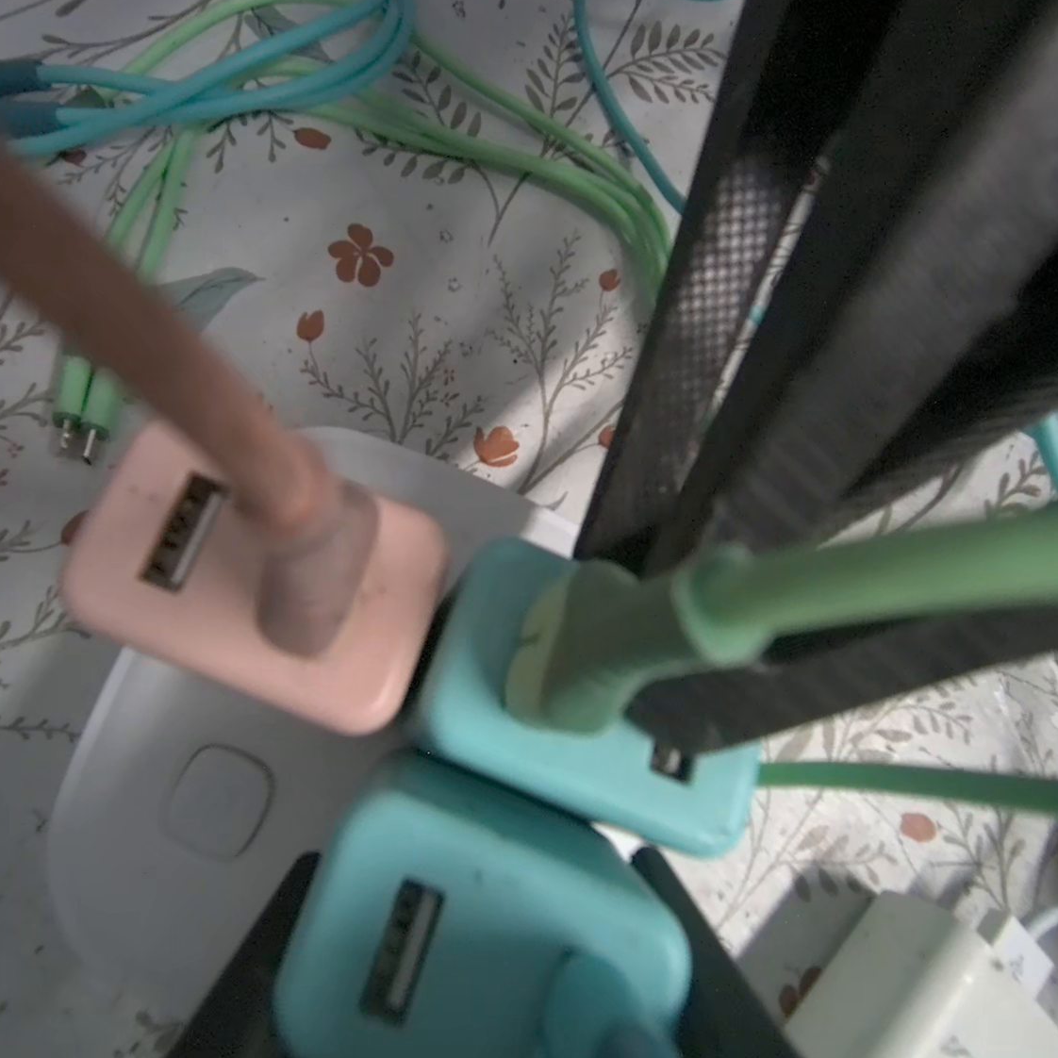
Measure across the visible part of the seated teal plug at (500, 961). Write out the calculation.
Real size ≈ 3.9 cm
Edge pixels: (310, 889), (674, 1028)
Size in pixels = √((674 - 310)² + (1028 - 889)²) = 390 px
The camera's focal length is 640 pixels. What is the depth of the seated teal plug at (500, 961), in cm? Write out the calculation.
Depth = focal length × real size / size in pixels = 640 × 3.9 / 390 = 6.4 cm
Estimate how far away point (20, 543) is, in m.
0.140
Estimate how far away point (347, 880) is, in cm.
6.5
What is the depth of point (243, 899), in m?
0.101
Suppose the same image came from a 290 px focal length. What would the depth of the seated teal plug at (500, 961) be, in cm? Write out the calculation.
Depth = focal length × real size / size in pixels = 290 × 3.9 / 390 = 2.9 cm
